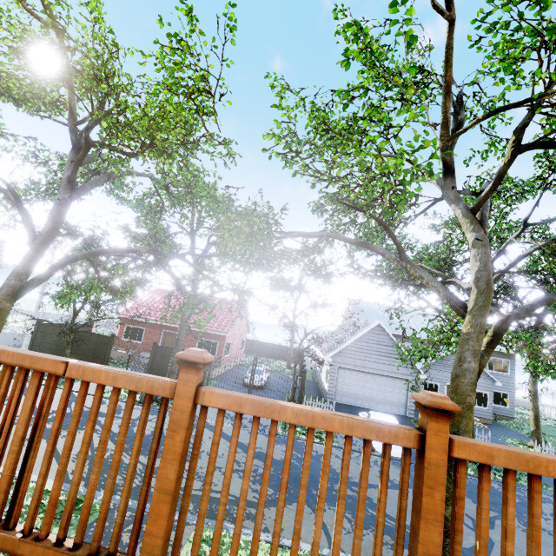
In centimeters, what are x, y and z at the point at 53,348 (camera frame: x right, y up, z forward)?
(-1614, -509, 1998)

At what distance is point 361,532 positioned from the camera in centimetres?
114

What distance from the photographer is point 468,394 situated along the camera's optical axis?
5523 mm

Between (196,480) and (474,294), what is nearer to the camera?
(474,294)

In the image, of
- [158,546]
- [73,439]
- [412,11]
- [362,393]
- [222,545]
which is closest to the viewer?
[158,546]

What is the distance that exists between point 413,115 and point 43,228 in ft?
32.6

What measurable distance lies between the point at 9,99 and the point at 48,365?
40.4ft

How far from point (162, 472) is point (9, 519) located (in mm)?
747

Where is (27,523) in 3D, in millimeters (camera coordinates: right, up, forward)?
(-1121, -1097, 1243)

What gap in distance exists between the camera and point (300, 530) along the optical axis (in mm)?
1156

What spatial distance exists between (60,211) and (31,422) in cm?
860

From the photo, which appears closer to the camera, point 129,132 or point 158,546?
point 158,546

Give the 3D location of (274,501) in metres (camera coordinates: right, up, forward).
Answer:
(-0.09, -6.92, 8.60)

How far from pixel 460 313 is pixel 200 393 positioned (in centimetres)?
659

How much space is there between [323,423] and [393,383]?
2122 centimetres

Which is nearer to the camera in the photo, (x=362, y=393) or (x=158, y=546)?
(x=158, y=546)

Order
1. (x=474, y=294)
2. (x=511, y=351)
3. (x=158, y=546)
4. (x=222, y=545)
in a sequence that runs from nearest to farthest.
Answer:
1. (x=158, y=546)
2. (x=474, y=294)
3. (x=222, y=545)
4. (x=511, y=351)

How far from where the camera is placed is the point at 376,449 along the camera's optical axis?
1323cm

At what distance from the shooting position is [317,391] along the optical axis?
80.5ft

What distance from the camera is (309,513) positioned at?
830 centimetres

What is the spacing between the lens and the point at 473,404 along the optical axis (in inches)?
218

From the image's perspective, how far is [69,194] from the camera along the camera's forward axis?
29.2 ft

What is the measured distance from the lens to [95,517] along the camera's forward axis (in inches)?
267
